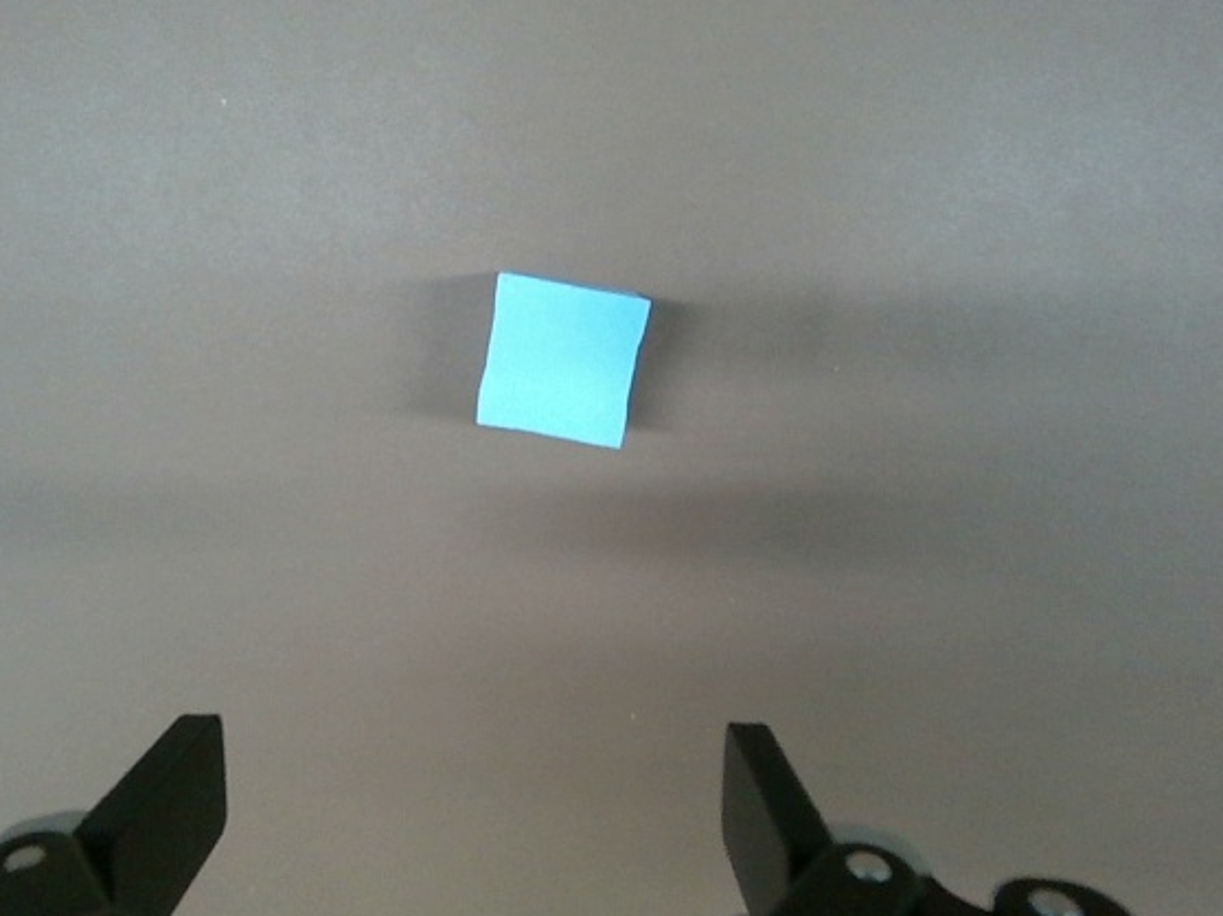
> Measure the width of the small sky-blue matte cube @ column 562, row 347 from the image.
About 5.7cm.
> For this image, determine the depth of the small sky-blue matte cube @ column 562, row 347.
About 33.2cm from the camera.
